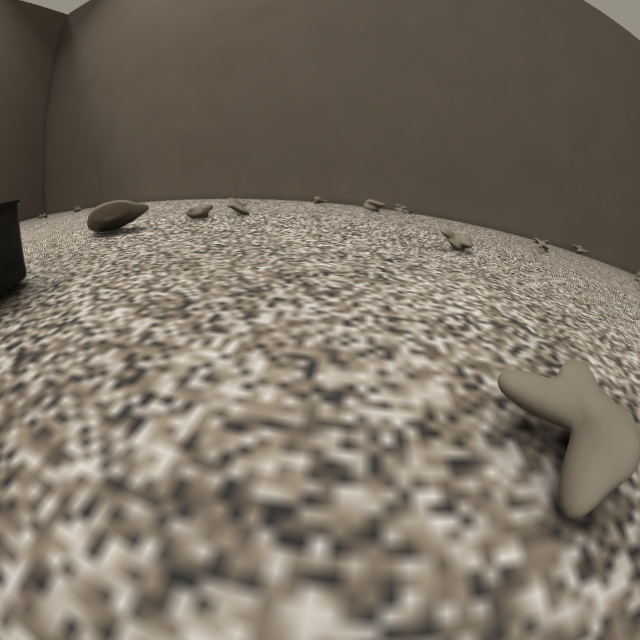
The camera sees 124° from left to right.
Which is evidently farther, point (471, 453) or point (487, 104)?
point (487, 104)

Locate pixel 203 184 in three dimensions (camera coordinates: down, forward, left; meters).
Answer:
(-0.871, 1.671, 0.749)

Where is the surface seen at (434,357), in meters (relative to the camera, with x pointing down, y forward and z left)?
(0.021, 0.156, -0.064)

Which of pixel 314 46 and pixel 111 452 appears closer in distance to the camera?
pixel 111 452

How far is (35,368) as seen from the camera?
0.106 m

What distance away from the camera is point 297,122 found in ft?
4.783

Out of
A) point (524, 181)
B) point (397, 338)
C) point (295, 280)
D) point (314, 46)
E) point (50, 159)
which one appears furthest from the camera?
point (50, 159)

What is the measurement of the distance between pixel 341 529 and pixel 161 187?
7.191 ft

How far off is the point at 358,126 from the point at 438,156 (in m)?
0.490

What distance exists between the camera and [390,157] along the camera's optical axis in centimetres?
148.5

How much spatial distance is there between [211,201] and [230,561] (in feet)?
5.381

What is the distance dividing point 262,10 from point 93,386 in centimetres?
224.8

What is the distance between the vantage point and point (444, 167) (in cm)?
146.0

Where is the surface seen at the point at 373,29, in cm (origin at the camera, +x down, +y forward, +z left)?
(-171.7, 113.3, -31.6)

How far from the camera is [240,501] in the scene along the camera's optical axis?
0.239ft

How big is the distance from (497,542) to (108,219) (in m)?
0.664

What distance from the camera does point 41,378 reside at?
10.1cm

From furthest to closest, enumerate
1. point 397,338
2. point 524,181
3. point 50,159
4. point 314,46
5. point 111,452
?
1. point 50,159
2. point 524,181
3. point 314,46
4. point 397,338
5. point 111,452

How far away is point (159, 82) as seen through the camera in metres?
1.368

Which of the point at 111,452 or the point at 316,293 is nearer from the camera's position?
the point at 111,452

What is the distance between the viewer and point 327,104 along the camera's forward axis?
1.392m

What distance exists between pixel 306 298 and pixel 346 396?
11.2 cm

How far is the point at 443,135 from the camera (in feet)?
4.524
